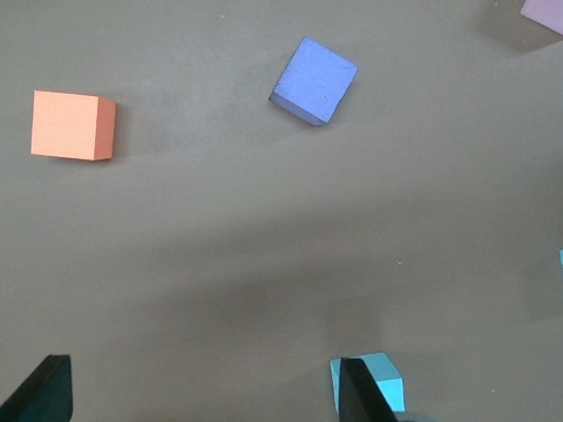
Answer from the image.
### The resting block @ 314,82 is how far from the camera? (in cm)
Approximately 42 cm.

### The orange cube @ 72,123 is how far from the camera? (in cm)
Approximately 42 cm.

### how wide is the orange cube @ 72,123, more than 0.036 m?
Yes.

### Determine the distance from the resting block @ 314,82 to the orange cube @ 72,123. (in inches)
Approximately 9 in.

